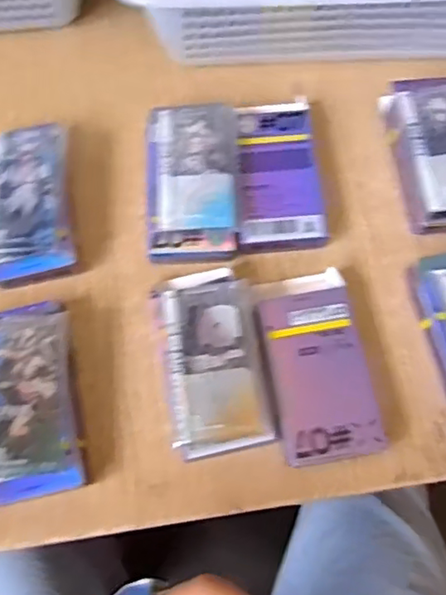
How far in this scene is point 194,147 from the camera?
0.43 m

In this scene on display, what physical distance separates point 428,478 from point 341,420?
0.222 feet

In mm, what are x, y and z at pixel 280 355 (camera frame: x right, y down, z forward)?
(37, 38, 385)

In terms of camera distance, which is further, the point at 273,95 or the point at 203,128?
the point at 273,95

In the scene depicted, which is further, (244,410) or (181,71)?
(181,71)

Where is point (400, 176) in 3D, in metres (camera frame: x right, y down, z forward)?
(0.134, -0.092, 0.456)

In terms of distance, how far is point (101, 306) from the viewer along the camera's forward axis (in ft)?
1.38

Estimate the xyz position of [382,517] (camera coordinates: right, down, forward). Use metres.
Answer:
(0.152, 0.211, 0.570)

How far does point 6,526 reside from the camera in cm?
36.8

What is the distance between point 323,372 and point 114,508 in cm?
15.8

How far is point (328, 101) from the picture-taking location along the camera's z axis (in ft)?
1.60

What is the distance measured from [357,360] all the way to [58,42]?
366mm

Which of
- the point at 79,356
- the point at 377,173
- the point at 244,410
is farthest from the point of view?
the point at 377,173

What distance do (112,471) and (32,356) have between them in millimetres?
90

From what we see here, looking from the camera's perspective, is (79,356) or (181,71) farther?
(181,71)

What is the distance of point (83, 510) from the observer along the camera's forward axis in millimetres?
372

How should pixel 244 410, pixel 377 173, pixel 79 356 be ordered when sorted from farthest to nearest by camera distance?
pixel 377 173 → pixel 79 356 → pixel 244 410

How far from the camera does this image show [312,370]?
1.257ft

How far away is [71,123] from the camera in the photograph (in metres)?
0.48

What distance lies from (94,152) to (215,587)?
0.33 m

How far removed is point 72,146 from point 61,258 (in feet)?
0.35

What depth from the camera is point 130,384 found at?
40.2cm

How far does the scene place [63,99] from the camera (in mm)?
484
